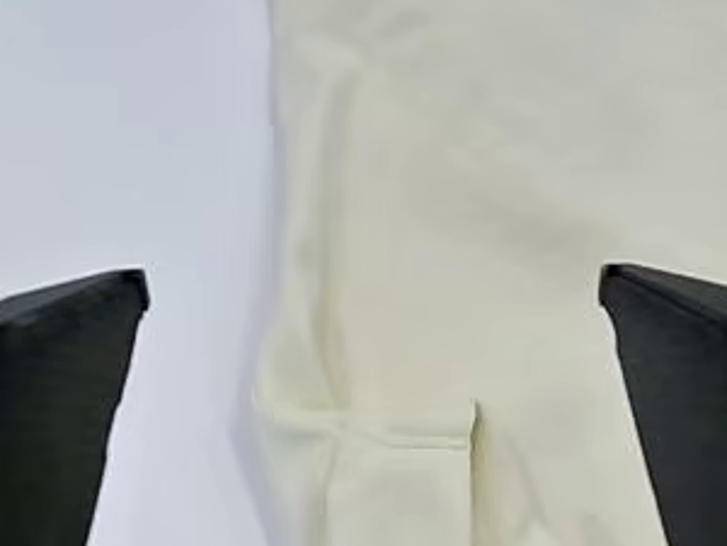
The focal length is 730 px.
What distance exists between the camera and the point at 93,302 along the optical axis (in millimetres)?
91

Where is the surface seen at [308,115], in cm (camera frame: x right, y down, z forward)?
(-2.1, -6.2, 29.3)

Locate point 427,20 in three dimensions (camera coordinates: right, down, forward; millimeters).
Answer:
(30, -115, 334)

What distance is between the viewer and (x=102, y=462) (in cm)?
9.2

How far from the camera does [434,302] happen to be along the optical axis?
0.824ft

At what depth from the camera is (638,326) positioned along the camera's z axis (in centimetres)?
8.7

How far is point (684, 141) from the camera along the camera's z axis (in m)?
0.310

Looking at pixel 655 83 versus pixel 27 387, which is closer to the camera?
pixel 27 387

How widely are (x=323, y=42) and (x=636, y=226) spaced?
152 millimetres

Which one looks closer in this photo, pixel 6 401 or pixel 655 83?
pixel 6 401

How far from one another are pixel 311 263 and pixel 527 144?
0.108m

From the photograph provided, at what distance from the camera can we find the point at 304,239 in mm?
259

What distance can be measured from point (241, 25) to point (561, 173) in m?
0.149

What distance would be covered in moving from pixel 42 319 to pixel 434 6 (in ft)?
0.982

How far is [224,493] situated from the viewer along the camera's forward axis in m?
0.207

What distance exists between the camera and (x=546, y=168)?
0.956 ft

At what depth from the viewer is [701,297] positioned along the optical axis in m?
0.078

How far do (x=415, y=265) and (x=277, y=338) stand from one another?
2.21 inches

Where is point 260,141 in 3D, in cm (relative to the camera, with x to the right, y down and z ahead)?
(-3.9, -5.0, 28.3)

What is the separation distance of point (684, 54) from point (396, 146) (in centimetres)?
16.3
